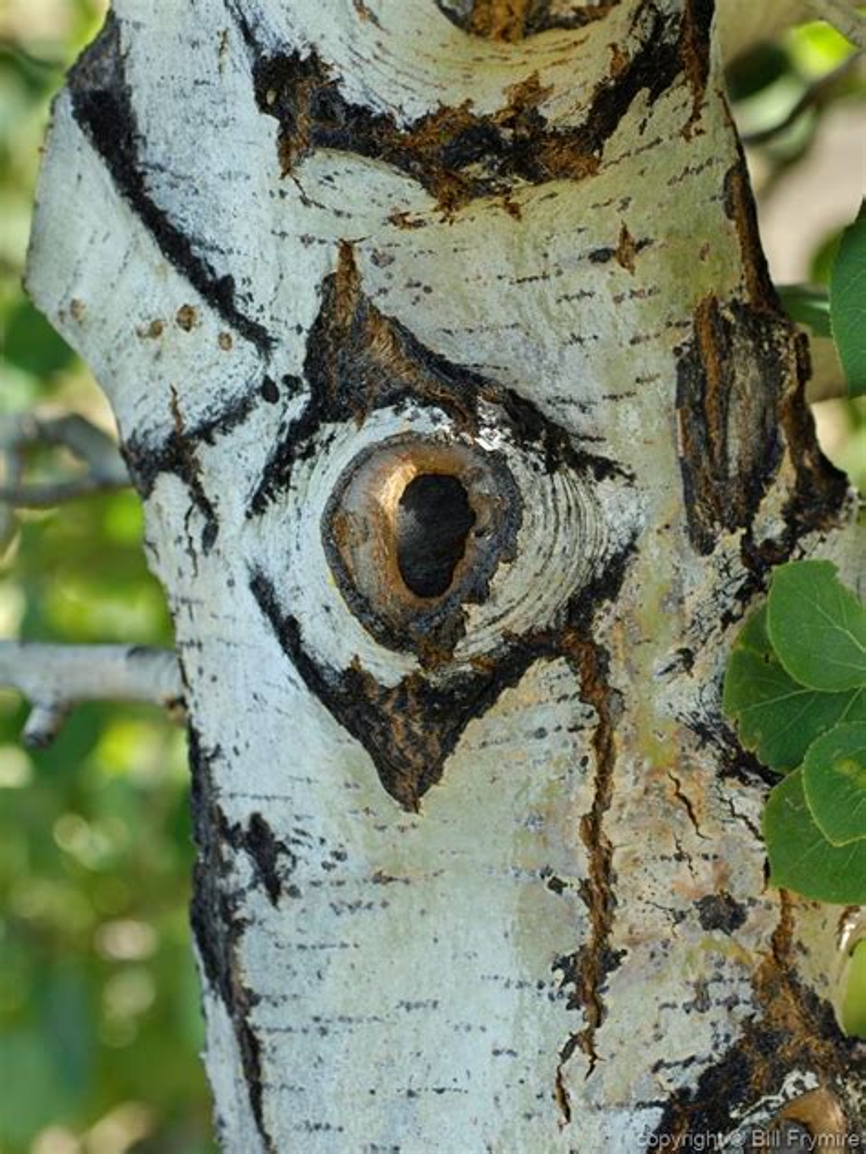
Query: What does the eye-shaped knot at pixel (421, 537) measure across, in cm? Leave out the unit.
Result: 6.1
Query: Looking at the picture, what's the actual width of the dark hollow in knot at pixel (432, 532), in cm? Leave out the unit.
Result: 2.4
Query: Whats the length of the dark hollow in knot at pixel (432, 532)
(in cm) Leave out the unit.
Result: 4.2
Query: Distance of the dark hollow in knot at pixel (432, 532) relative to the eye-shaped knot at pixel (421, 537), in cm? Leave out the unit.
Result: 0.4
